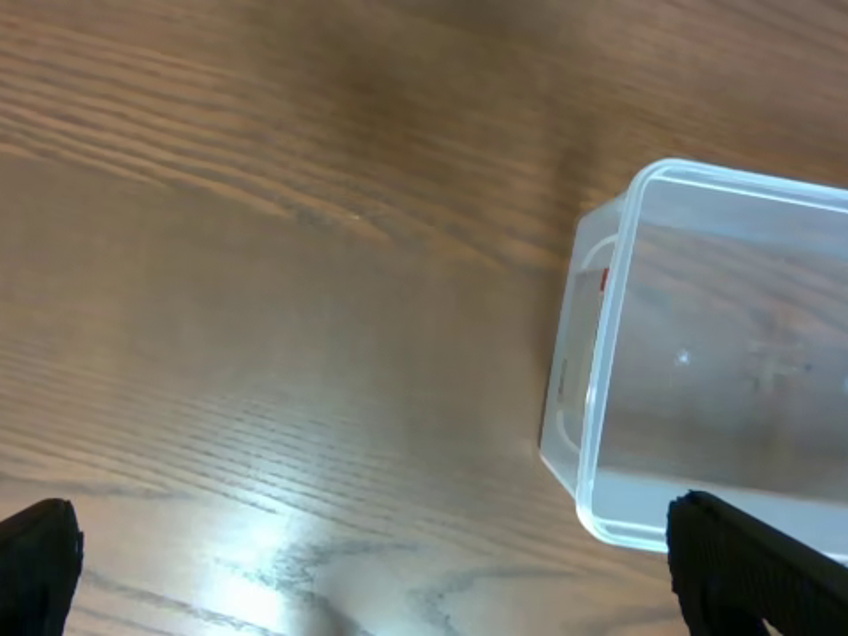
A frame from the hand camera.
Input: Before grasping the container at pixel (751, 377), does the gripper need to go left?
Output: No
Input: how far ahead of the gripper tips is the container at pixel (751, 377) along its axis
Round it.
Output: 0.25 metres
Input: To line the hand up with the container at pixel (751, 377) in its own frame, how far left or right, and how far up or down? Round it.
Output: Right by 0.24 metres and down by 0.13 metres
